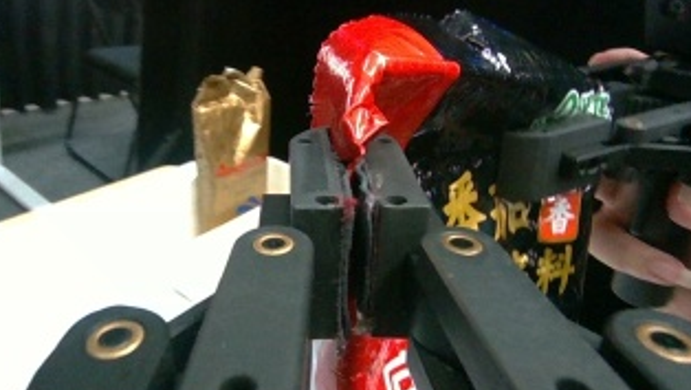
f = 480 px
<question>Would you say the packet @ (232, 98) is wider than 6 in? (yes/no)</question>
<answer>no</answer>
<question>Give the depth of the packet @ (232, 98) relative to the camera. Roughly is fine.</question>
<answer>roughly 16 in</answer>
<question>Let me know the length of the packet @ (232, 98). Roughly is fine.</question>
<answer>roughly 5 in</answer>
